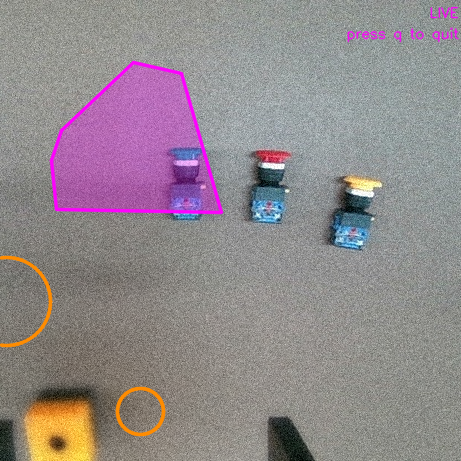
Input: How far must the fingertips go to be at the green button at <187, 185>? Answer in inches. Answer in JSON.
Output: {"answer_in": 13}
